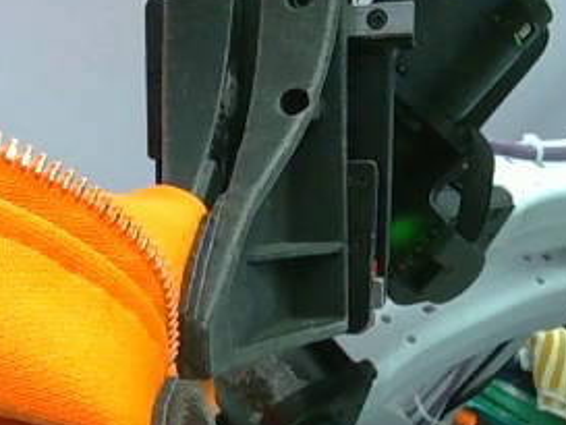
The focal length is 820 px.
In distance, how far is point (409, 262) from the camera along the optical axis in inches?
14.29

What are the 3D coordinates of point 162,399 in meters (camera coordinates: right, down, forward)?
(-0.019, 0.030, 0.127)

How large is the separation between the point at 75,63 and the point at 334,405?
0.394 meters

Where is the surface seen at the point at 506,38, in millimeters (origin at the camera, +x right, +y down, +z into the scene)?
(80, -62, 314)

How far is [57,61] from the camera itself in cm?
68.1

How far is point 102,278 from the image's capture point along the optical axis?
0.359 feet

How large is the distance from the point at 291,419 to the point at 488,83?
20.2 centimetres

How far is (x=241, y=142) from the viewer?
206mm

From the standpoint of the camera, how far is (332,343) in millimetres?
460

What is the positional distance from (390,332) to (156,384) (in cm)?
35.7

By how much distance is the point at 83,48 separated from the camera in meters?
0.679

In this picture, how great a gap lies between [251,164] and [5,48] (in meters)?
0.538

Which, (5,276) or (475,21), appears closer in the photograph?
(5,276)

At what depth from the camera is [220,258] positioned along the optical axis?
17.8 cm

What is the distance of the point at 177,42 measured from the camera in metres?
0.232

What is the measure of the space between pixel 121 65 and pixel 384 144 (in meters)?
0.480

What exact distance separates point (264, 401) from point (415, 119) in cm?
18.6

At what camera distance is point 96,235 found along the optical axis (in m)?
0.109

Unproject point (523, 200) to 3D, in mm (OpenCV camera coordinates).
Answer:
(118, -5, 422)
